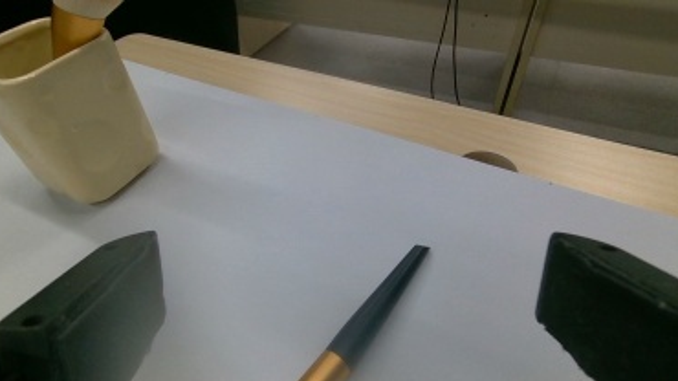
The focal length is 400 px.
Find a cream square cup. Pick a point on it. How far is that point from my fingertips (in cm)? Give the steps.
Where the fingertips would meet: at (344, 242), depth ~ 11.2 cm
Cream square cup: at (61, 105), depth ~ 25.1 cm
Ahead = object depth - fingertip depth = 25.1 - 11.2 = 13.9 cm
Right of the fingertips ~ -16.8 cm
Down from the fingertips ~ -7.9 cm
Straight-line distance = sqrt(ahead**2 + right**2 + down**2) = sqrt(13.9**2 + (-16.8)**2 + (-7.9)**2) = 23.2 cm
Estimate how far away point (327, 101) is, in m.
0.422
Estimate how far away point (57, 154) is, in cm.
26.6
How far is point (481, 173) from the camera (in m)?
0.301
